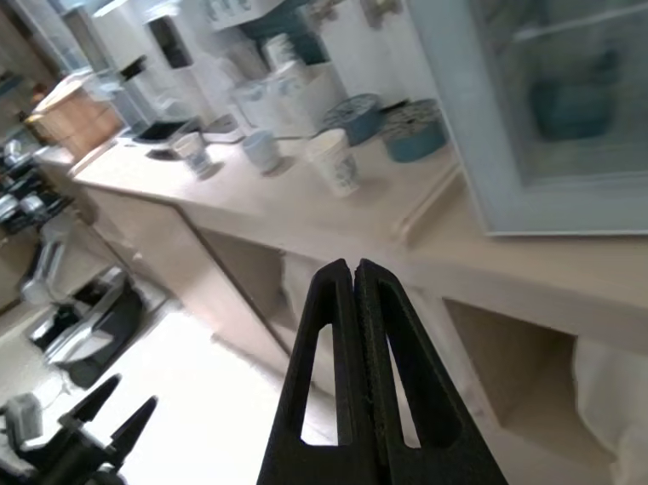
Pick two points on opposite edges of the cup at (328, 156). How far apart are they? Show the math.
Actual size ≈ 11.5 cm
Edge pixels: (321, 134), (341, 197)
Size in pixels = √((341 - 321)² + (197 - 134)²) = 66 px
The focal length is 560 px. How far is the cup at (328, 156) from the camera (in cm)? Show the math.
Distance from the camera = focal length × actual size / size in pixels = 560 × 11.5 / 66 = 97.6 cm
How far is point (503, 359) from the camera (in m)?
1.035
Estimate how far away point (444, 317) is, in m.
0.904
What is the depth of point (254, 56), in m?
1.390
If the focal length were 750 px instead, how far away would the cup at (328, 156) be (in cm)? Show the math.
Distance from the camera = focal length × actual size / size in pixels = 750 × 11.5 / 66 = 130.7 cm
